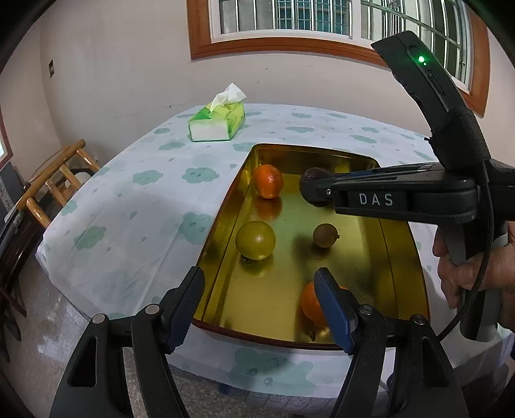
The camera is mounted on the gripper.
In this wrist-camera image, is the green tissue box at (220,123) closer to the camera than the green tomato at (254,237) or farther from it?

farther

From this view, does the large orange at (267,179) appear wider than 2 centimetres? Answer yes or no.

yes

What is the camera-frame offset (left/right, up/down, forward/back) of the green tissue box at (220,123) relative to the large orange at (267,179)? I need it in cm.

left by 8.7, up by 14.8, forward by 14.3

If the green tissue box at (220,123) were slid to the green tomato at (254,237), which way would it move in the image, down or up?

down

